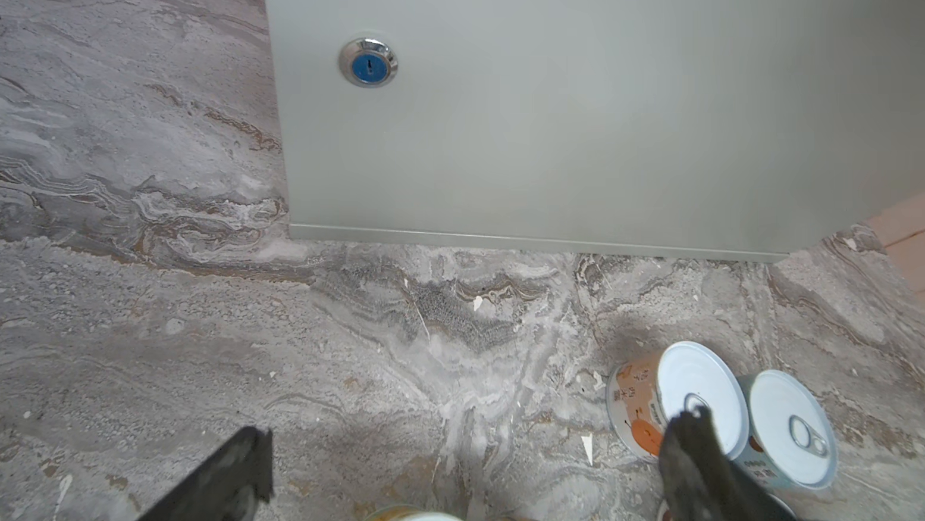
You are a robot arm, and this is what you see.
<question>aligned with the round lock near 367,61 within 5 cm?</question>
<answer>no</answer>
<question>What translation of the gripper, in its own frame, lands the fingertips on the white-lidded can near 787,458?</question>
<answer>23.5 cm right / 18.4 cm down / 11.8 cm forward</answer>
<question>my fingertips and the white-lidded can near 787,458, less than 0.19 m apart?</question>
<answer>no</answer>
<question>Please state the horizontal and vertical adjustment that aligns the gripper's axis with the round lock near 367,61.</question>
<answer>4.0 cm left / 6.4 cm up</answer>
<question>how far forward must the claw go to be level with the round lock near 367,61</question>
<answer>about 13.2 cm</answer>
